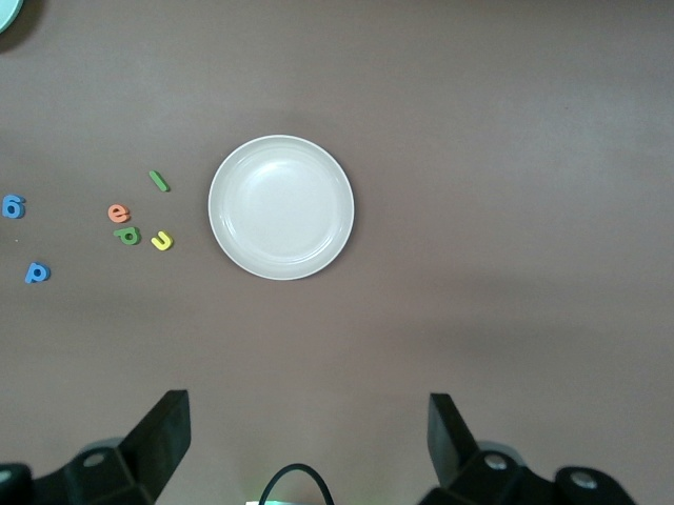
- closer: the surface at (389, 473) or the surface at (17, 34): The surface at (17, 34)
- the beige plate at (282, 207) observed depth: 57.7 centimetres
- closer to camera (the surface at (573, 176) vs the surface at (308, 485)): The surface at (573, 176)
